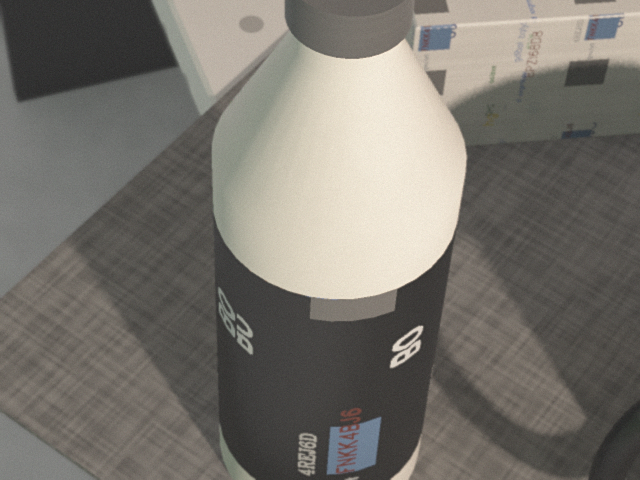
Is it the bottle located at (332, 247) or the point at (234, 462) that's farther from the camera?
the point at (234, 462)
How far away does the point at (292, 347) sit from the point where this was shot? No need to be exact.
0.41 m
Between the point at (194, 93) and the point at (602, 370), which is nearer the lens?
the point at (602, 370)
How far back from the lens is the point at (450, 31)? No need to be exact.
0.54 m
Estimate depth: the point at (481, 98). No need to be exact.
0.56 m
Determine the distance from the point at (292, 347) to the bottle located at (332, 247). No need to be exact.
0.05 m
